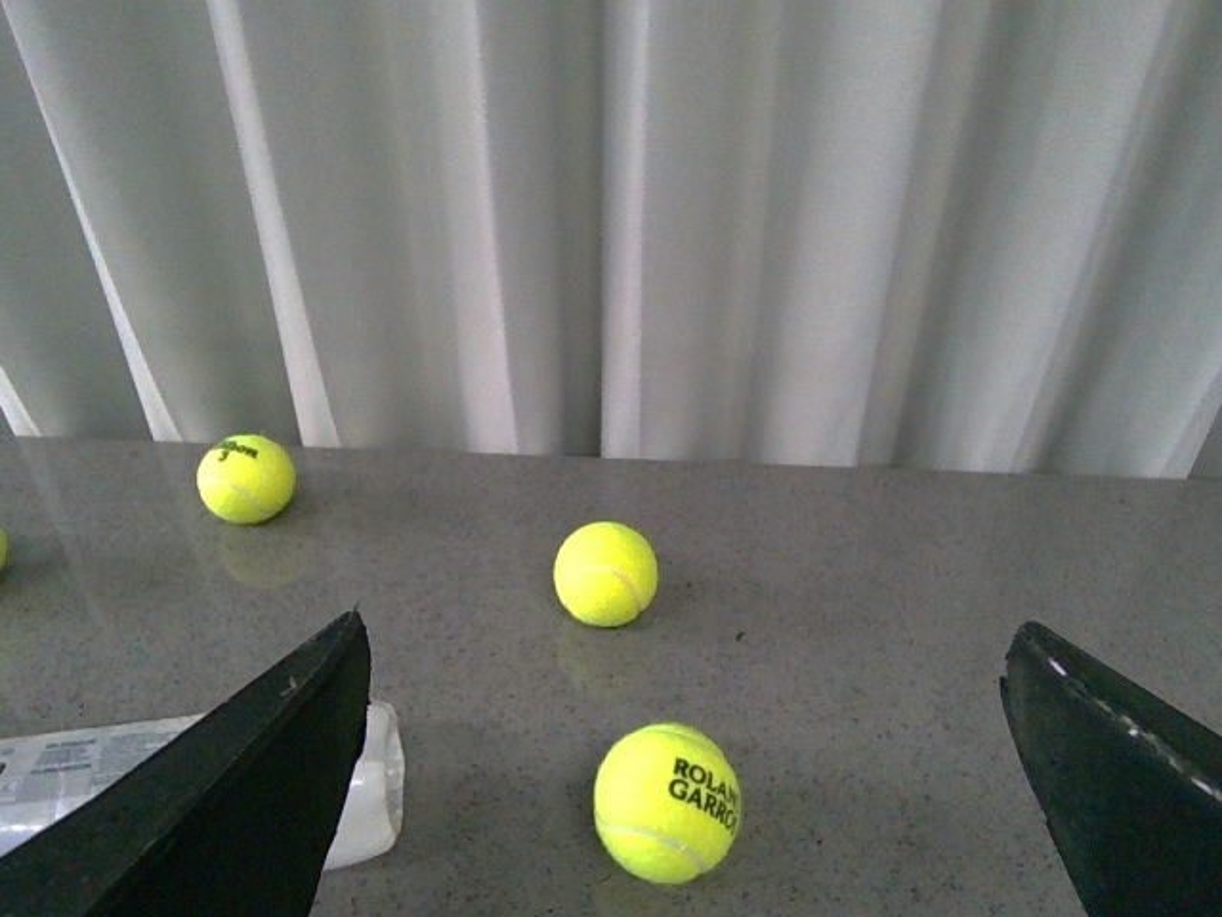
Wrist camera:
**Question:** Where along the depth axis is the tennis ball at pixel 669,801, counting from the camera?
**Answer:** 12.9 inches

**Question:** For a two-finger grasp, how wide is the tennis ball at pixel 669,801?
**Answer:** 2.6 inches

